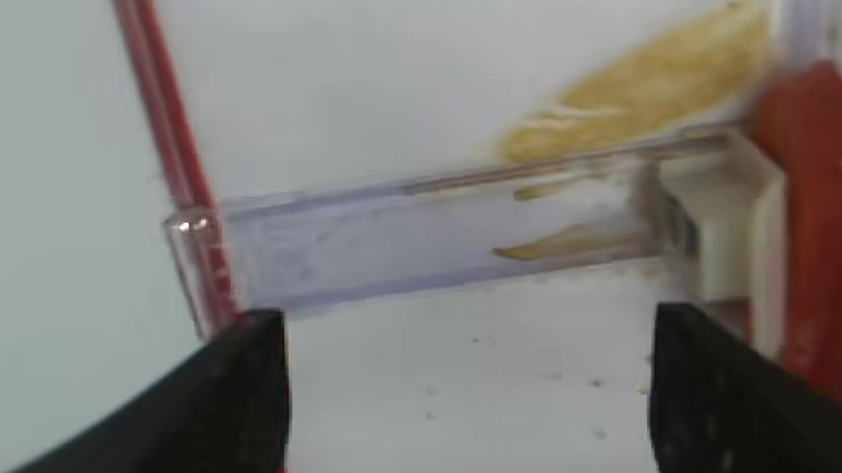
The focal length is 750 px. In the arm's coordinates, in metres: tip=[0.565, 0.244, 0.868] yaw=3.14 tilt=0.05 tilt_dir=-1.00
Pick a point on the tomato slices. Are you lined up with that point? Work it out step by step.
Tomato slices: at (841, 240)
Spot straight below the gripper: (474, 178)
Offset right in the picture: about 0.076 m
Offset up in the picture: about 0.005 m (as if seen from straight overhead; perspective puts the point's pixel below the landing spot)
Picture right, in the arm's axes = (cos(yaw), sin(yaw)) = (cos(3.14), sin(3.14)) = (-1.000, 0.002)
Picture up, in the arm's axes = (-sin(yaw), cos(yaw)) = (-0.002, -1.000)
Move = offset right * picture right + offset up * picture up = 0.076 * (-1.000, 0.002) + 0.005 * (-0.002, -1.000) = (-0.076, -0.005) m
New position = tip + move = (0.565, 0.244) + (-0.076, -0.005) = (0.489, 0.239) m
Distance to move = sqrt((-0.076)^2 + (-0.005)^2) = 0.076 m
Lined up (within 0.02 m)? 0.076 >= 0.02, so no
